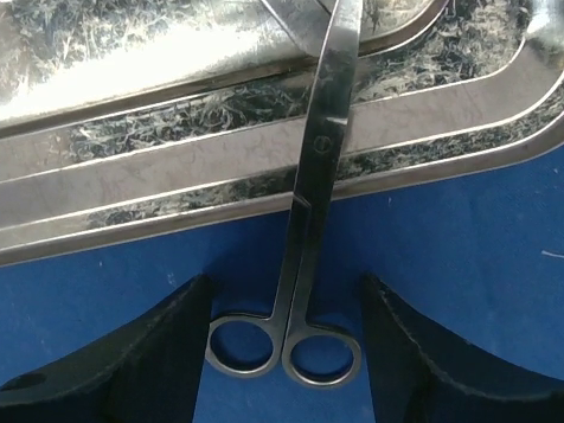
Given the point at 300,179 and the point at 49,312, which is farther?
the point at 49,312

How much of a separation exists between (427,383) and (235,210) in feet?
0.269

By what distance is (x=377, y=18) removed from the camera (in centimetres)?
11.8

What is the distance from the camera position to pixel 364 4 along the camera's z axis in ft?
0.383

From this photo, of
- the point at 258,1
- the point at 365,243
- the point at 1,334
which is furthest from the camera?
the point at 1,334

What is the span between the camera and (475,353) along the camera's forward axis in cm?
8.3

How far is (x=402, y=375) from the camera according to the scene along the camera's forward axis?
8.7cm

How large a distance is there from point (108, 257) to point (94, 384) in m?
0.083

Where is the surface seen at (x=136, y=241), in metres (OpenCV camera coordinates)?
(-0.045, 0.009, 0.146)

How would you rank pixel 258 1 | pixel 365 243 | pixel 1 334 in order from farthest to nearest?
pixel 1 334 > pixel 365 243 > pixel 258 1

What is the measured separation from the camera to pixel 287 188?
135 mm

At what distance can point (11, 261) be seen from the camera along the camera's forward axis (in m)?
0.152

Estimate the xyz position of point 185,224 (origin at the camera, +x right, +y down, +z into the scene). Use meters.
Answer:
(-0.029, 0.004, 0.141)

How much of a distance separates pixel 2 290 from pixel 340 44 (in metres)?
0.133

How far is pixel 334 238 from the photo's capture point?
0.140m

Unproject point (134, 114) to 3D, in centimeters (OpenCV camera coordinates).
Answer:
(-4.2, -2.8, 13.3)

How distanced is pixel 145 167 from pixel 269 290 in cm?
5.3

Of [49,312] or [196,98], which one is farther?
[49,312]

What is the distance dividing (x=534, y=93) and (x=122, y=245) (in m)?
0.128

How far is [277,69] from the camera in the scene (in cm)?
12.5

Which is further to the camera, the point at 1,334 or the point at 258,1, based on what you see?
the point at 1,334

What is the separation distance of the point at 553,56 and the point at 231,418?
0.502 ft

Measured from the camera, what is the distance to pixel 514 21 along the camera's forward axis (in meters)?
0.115
